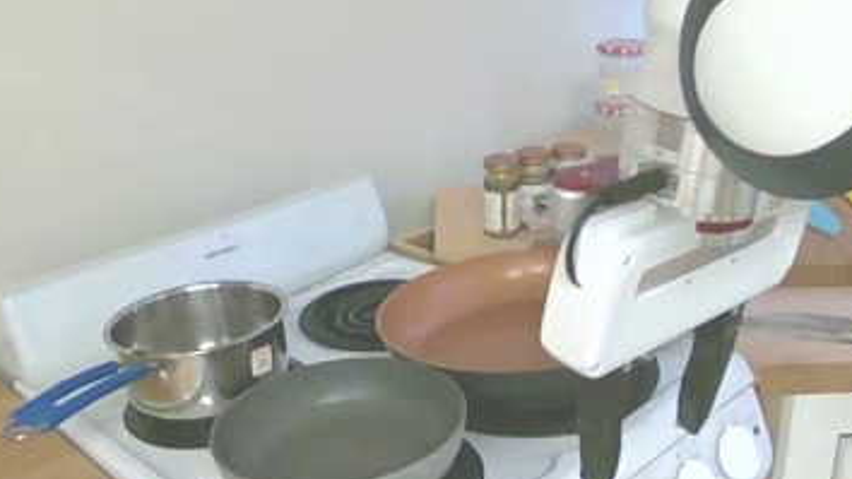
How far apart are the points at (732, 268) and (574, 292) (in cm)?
12.0
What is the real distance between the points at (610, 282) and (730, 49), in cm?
14.2
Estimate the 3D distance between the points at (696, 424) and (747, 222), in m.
0.164
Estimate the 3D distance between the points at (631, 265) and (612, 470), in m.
0.144
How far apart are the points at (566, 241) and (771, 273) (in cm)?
16.9
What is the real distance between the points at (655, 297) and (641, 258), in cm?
3.3
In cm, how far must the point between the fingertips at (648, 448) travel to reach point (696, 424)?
4.1
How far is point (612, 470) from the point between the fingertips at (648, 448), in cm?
5.1
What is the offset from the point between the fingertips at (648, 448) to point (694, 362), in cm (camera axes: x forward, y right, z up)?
0.7, 3.1, 5.3
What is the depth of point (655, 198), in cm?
47.7
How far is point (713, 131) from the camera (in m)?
0.369
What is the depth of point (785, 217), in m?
0.550
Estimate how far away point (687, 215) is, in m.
0.476
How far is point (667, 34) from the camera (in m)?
0.454
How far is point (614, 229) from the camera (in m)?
0.452
